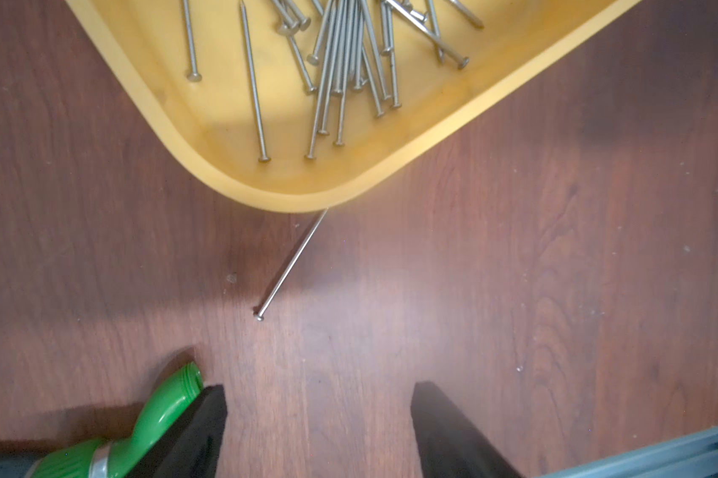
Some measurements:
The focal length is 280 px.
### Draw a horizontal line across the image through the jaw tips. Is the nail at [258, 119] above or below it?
Above.

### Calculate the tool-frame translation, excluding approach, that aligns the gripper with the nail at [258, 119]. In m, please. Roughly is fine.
Left: 0.03 m / up: 0.07 m.

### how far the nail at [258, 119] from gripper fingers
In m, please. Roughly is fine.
About 0.12 m.

